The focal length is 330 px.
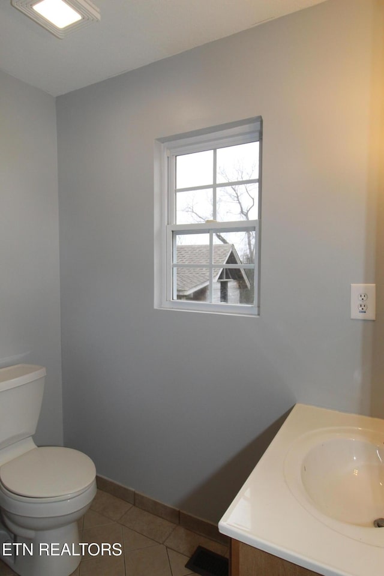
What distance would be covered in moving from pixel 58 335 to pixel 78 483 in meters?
0.98

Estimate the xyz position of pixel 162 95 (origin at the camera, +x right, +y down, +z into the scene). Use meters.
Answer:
(-0.16, -1.01, 1.73)

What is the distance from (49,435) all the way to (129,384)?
0.72 meters

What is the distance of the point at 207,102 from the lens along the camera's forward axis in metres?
1.59

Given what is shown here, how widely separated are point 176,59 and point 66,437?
2364mm

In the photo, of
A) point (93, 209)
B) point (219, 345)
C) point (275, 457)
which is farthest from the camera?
point (93, 209)

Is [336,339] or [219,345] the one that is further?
[219,345]

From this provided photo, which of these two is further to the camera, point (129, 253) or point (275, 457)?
point (129, 253)

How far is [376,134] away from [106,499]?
2347mm

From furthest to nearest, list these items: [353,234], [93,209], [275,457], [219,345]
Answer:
[93,209]
[219,345]
[353,234]
[275,457]

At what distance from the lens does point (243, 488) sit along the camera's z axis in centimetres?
87

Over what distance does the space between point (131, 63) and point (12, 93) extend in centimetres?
72

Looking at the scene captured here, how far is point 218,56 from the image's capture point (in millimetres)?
1553

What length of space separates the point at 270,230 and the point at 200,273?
1.61 feet

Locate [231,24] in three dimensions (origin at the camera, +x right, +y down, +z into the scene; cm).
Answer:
(17, -116, 145)

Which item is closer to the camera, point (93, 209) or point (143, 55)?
point (143, 55)

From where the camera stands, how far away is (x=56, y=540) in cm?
148

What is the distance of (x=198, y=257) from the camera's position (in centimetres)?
180

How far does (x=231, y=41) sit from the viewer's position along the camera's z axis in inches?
59.7

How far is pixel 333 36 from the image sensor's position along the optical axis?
130 cm

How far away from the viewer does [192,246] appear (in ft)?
5.98

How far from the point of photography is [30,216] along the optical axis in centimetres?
200

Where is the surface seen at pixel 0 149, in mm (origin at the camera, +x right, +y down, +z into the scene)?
(-1063, -767, 1820)
